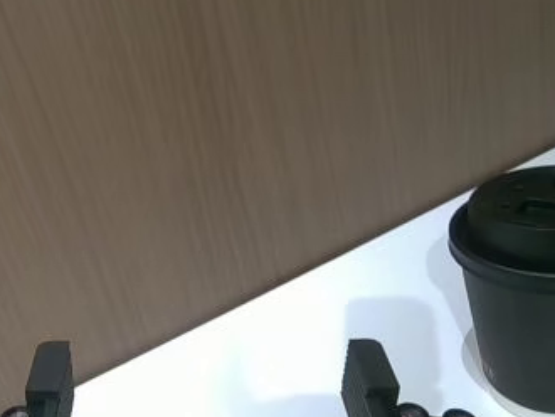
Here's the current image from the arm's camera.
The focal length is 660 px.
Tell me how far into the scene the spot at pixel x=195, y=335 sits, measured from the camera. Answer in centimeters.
44.6 centimeters
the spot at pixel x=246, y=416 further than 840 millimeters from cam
no
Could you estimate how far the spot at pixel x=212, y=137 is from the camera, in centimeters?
42.3 centimeters
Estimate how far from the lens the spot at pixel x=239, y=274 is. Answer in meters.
0.467 meters
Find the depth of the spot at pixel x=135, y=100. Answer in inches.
15.2 inches
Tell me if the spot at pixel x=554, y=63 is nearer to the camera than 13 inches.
no
